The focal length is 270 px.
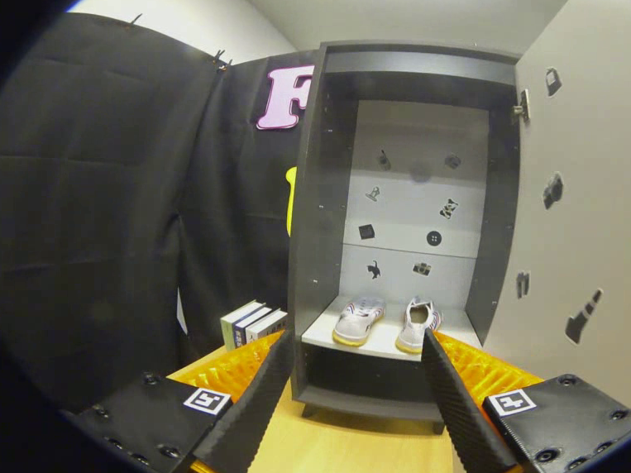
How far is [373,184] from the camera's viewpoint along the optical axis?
675mm

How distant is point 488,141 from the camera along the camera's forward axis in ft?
1.776

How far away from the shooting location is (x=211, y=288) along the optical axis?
976mm

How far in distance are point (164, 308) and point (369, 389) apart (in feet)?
2.607

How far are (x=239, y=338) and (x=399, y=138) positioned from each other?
71.0cm

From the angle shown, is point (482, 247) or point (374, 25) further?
point (374, 25)

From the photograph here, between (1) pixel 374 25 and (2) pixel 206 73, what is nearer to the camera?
(2) pixel 206 73

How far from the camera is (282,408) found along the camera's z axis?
1.863 feet

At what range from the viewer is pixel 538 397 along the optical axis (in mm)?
51

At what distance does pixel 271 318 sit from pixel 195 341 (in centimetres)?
59.0

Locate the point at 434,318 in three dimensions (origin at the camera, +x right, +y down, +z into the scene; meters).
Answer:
(0.226, 0.189, 0.472)

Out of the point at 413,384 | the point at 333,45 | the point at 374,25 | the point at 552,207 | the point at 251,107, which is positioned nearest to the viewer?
the point at 552,207

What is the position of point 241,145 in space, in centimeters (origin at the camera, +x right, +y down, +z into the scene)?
(-27.8, -36.6, 89.7)

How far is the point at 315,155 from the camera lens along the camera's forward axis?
0.459m

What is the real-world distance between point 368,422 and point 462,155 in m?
0.820

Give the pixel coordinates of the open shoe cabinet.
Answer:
(400,226)

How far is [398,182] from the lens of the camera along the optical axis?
0.651 meters

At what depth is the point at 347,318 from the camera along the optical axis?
0.460m
